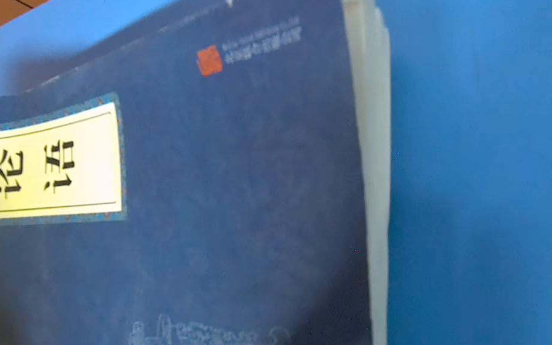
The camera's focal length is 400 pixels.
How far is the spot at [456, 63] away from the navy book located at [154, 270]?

~90 mm

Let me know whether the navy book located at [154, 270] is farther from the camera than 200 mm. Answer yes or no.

No

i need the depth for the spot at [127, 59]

~117 mm

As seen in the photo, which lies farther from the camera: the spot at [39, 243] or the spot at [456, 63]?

The spot at [39, 243]

